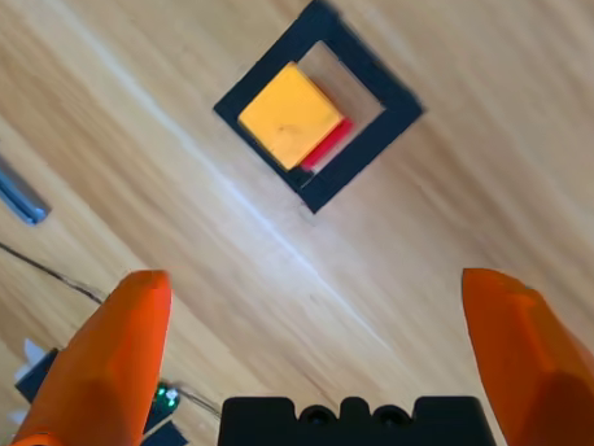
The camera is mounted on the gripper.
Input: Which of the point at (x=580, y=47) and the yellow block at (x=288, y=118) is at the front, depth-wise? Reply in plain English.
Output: Of the point at (x=580, y=47) and the yellow block at (x=288, y=118), nearest the camera position is the yellow block at (x=288, y=118).
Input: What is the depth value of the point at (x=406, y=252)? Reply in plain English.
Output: Along the camera's viewing axis, the point at (x=406, y=252) is 14.0 in out.
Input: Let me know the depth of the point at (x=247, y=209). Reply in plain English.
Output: Measured from the camera, the point at (x=247, y=209) is 14.4 in away.
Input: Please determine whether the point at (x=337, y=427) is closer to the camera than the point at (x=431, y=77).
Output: Yes
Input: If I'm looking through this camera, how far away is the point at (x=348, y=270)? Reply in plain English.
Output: Measured from the camera, the point at (x=348, y=270) is 14.3 in away.
